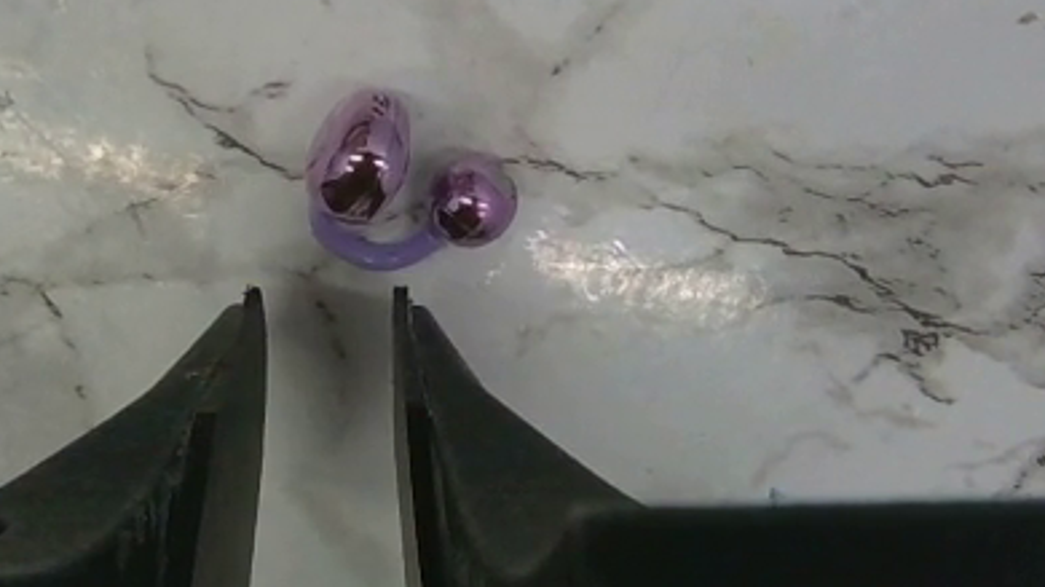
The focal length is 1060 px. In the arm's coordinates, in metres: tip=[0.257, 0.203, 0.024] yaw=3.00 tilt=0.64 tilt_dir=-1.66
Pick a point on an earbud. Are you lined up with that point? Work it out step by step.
Earbud: pixel (357, 154)
Spot straight below the gripper: (331, 307)
Gap right in the picture ~ 0.005 m
Gap up in the picture ~ 0.026 m
Picture right, in the arm's axes = (cos(yaw), sin(yaw)) = (cos(3.00), sin(3.00)) = (-0.990, 0.141)
Picture up, in the arm's axes = (-sin(yaw), cos(yaw)) = (-0.141, -0.990)
Move = gap right * picture right + gap up * picture up = 0.005 * (-0.990, 0.141) + 0.026 * (-0.141, -0.990) = (-0.009, -0.025) m
New position = tip + move = (0.257, 0.203) + (-0.009, -0.025) = (0.248, 0.178) m
Length of the move = sqrt((-0.009)**2 + (-0.025)**2) = 0.027 m
Lined up (within 0.02 m)? 0.027 >= 0.02, so no
